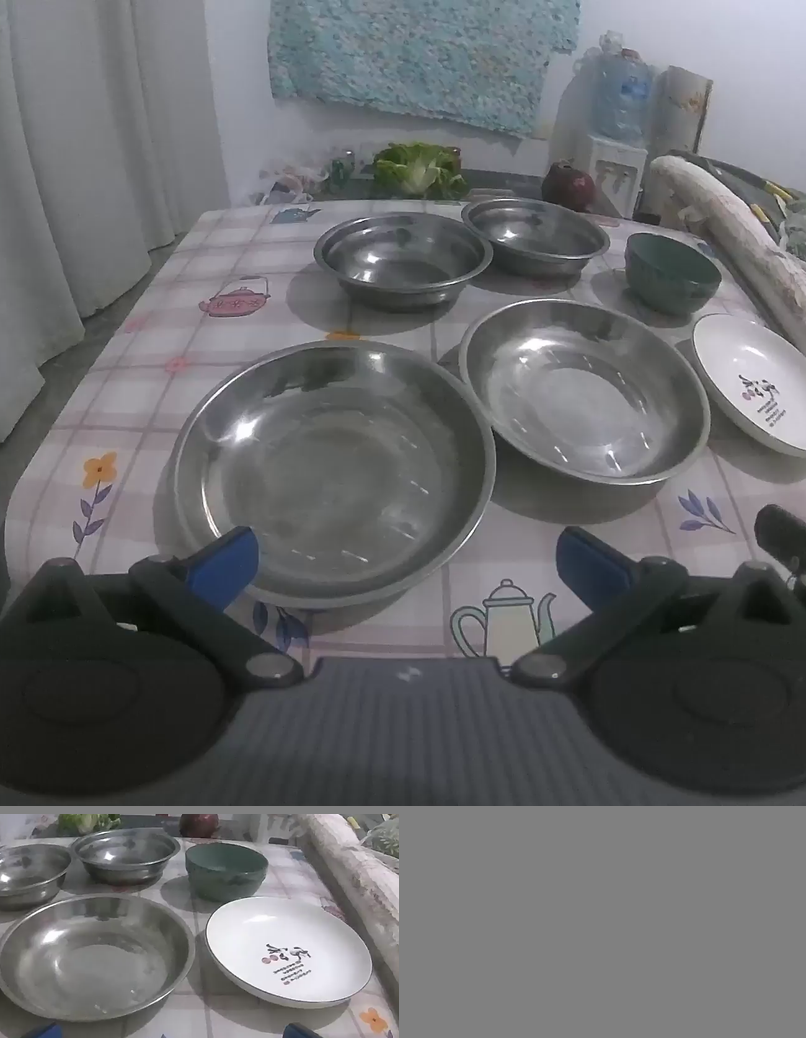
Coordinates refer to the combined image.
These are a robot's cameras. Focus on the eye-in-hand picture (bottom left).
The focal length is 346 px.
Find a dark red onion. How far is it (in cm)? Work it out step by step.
Location: (199, 820)
Opposite edges: (180, 818), (218, 824)
Apparent size = sqrt((218 - 180)^2 + (824 - 818)^2) = 38 px
Real size ≈ 9.2 cm
Distance = focal length * real size / apparent size = 346 * 9.2 / 38 = 83.8 cm
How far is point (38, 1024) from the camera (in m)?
0.285
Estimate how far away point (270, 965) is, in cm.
35.3
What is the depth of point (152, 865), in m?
0.468
